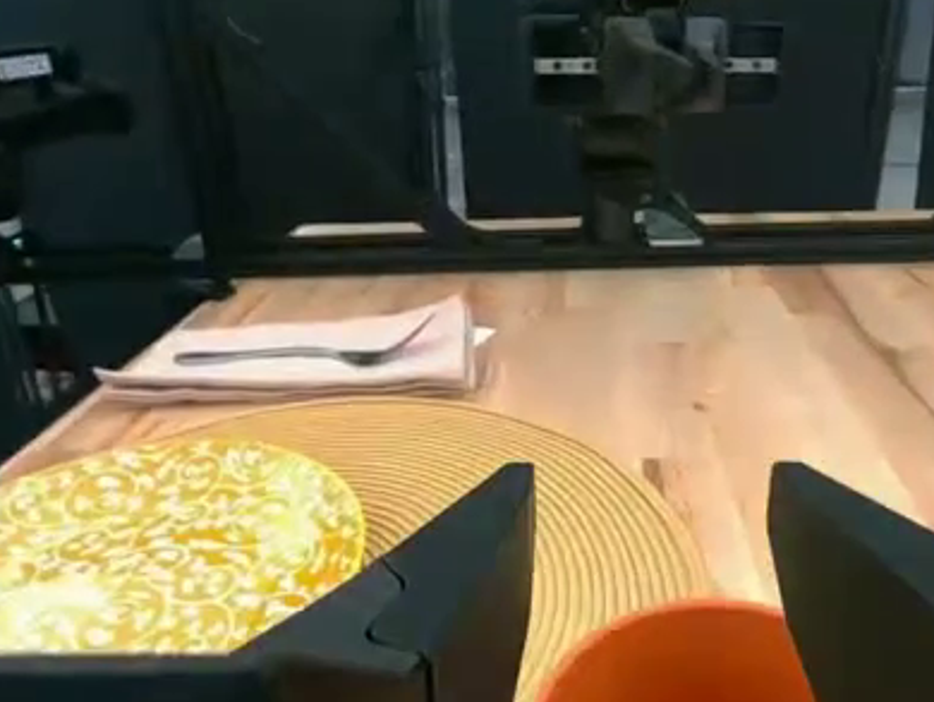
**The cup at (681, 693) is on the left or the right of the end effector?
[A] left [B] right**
[B]

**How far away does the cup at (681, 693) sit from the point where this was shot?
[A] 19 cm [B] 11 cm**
[A]

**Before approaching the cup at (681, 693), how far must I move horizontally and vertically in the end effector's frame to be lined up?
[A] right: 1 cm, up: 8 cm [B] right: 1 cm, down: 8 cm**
[B]

